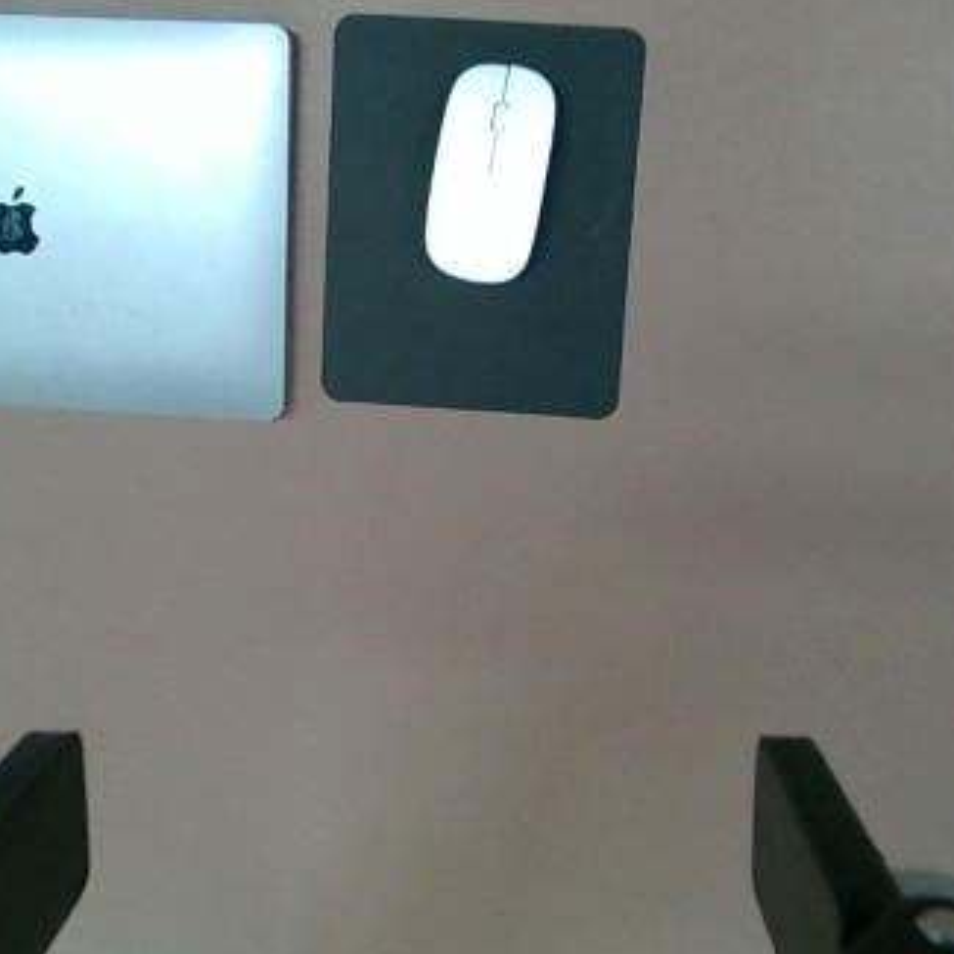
Operator: A gripper sweeps horizontally across the image from the left edge to the right edge. Which does it pass first, the silver laptop or the mouse?
Robot: the silver laptop
Operator: Compared with the mouse, is the silver laptop the object that calls for a narrower grip from the robot hand?
Robot: no
Operator: After turning the image a quarter turn clockwise, would the mouse sit above or below the silver laptop?
Robot: below
Operator: Suppose the silver laptop exactly fills one box and the mouse exactly fills another. Which box holds the silver laptop, the bigger box or the smaller box?
Robot: the bigger box
